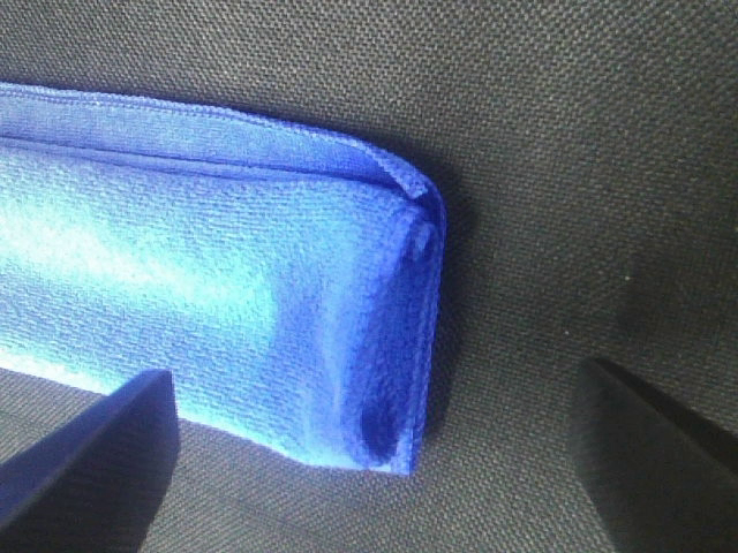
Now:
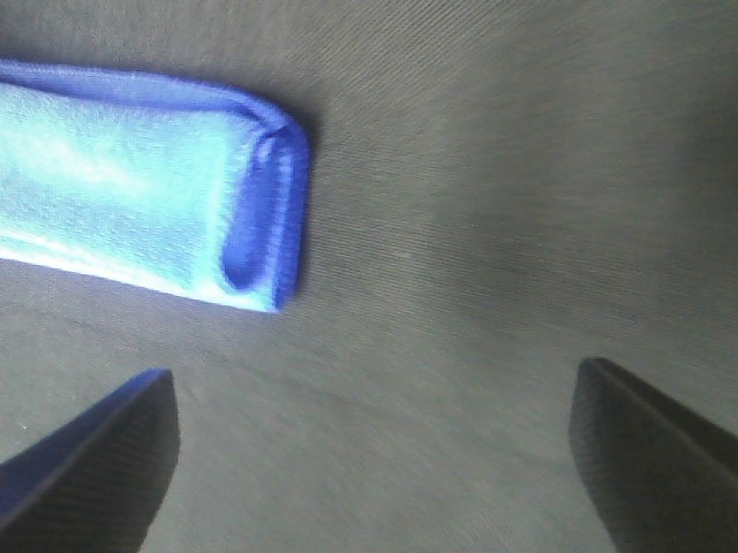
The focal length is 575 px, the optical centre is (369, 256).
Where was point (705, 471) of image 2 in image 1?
on the gripper
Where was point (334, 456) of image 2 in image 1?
out of view
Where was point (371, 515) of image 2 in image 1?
out of view
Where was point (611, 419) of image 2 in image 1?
on the gripper
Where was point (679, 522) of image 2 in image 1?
on the gripper
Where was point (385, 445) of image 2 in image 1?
out of view
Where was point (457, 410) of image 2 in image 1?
out of view
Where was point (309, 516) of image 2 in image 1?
out of view
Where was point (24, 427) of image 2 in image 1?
out of view
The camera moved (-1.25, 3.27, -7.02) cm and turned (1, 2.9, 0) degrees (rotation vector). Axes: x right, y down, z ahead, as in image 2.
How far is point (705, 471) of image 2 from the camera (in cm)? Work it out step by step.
In image 1: it moves with the camera, so can't triangulate
Depth by eye ≈ 7.8 cm
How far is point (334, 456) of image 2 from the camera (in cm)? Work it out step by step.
In image 1: out of view, so can't triangulate
Depth by eye ≈ 25.0 cm
